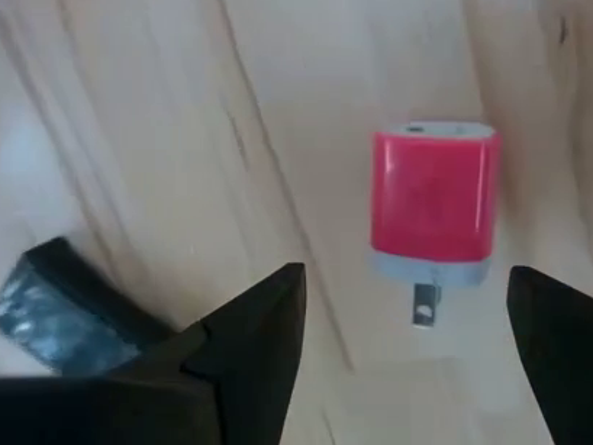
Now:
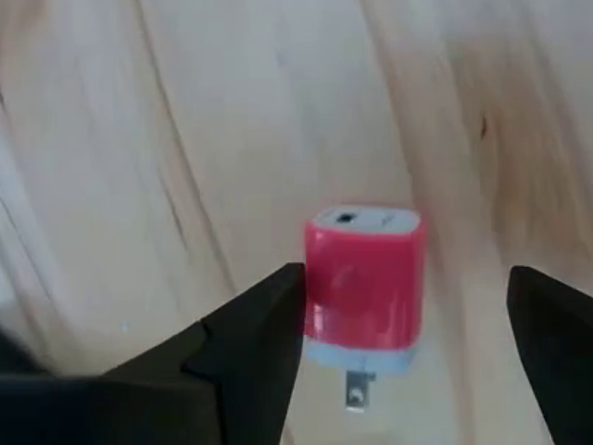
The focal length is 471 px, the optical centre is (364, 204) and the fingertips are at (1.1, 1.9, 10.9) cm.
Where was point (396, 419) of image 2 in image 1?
[463, 342]
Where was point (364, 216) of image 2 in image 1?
[435, 128]
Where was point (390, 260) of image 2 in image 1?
[462, 166]
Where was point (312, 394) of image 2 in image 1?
[377, 310]
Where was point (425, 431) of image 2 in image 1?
[493, 353]
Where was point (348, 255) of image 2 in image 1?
[419, 163]
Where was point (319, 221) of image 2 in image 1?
[389, 130]
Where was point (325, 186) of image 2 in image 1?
[390, 101]
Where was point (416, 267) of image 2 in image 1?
[490, 176]
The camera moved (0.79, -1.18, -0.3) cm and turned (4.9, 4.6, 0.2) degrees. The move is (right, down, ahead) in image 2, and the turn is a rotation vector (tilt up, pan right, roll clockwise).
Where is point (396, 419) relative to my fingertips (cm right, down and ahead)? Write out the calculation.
Match in image 1: (463, 342)
Lens distortion: small
Corrected for the turn = (463, 342) rotated by (-4.9, -4.6, -0.2) degrees = (427, 384)
Parallax in y = 384 − 419 = -35 px
Pixels from centre = 384 − 204 = 180 px
Depth = (focal length × move down − pixels from centre × move ahead) ÷ parallax = (471 × (-1.18) − 180 × (-0.3)) ÷ (-35) = (-555.78 − (-54)) ÷ (-35) = -501.78 ÷ (-35) = 14.3 cm
Right of the camera = (x − centre x) × depth ÷ focal length = (396 − 364) × 14.3 ÷ 471 = 1.0 cm
Down from the camera = (y − centre y) × depth ÷ focal length = (419 − 204) × 14.3 ÷ 471 = 6.5 cm
Offset = (right, down, depth) − fingertips = (1.0, 6.5, 14.3) − (1.1, 1.9, 10.9) = (-0.1, 4.6, 3.4) cm
Between the fingers? no
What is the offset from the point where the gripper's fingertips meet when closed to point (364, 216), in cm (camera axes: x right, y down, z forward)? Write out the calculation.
Match in image 1: (435, 128)
Lens distortion: small
Corrected for the turn = (435, 128) rotated by (-4.9, -4.6, -0.2) degrees = (396, 169)
Parallax in y = 169 − 216 = -47 px
Pixels from centre = 169 − 204 = -35 px
Depth = (focal length × move down − pixels from centre × move ahead) ÷ parallax = (471 × (-1.18) − (-35) × (-0.3)) ÷ (-47) = (-555.78 − 10.5) ÷ (-47) = -566.28 ÷ (-47) = 12.0 cm
Right of the camera = (x − centre x) × depth ÷ focal length = (364 − 364) × 12.0 ÷ 471 = 0.0 cm
Down from the camera = (y − centre y) × depth ÷ focal length = (216 − 204) × 12.0 ÷ 471 = 0.3 cm
Offset = (right, down, depth) − fingertips = (0.0, 0.3, 12.0) − (1.1, 1.9, 10.9) = (-1.1, -1.6, 1.1) cm
Between the fingers? no
